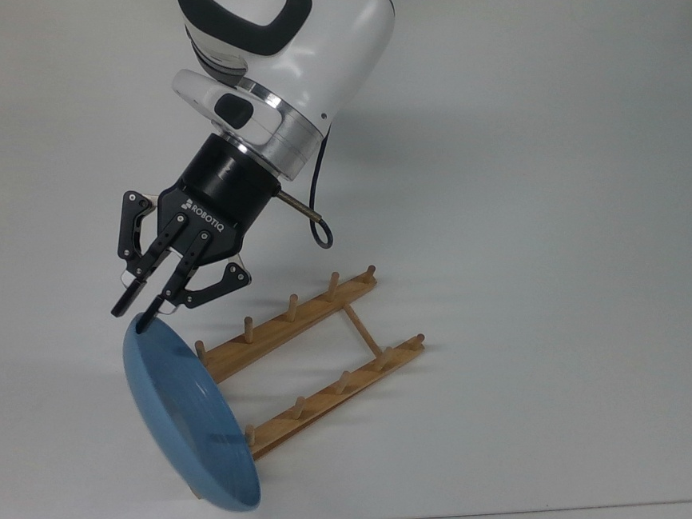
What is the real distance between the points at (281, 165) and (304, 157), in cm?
2.3
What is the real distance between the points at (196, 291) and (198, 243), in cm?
4.1
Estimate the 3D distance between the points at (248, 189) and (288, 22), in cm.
13.7
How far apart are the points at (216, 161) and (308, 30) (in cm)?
13.0
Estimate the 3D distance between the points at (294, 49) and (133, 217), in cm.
19.4
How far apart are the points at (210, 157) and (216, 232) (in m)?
0.06
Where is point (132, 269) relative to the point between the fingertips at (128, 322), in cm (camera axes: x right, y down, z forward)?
0.4, -4.6, -0.5
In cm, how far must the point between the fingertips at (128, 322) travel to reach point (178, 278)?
6.0
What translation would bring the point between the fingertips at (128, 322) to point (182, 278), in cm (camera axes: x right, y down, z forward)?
4.8, -3.9, -1.2
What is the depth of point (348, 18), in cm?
58.0
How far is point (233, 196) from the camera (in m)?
0.58
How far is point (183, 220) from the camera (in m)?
0.60
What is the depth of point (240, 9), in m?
0.56
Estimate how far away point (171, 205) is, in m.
0.61
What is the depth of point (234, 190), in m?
0.58
